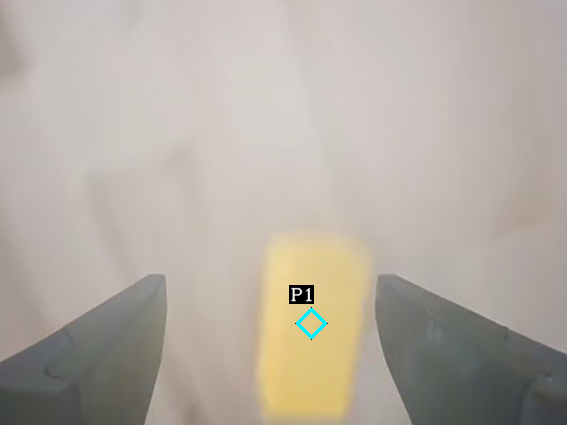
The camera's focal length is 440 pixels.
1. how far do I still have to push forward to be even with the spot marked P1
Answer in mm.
26 mm
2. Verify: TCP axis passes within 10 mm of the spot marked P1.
No
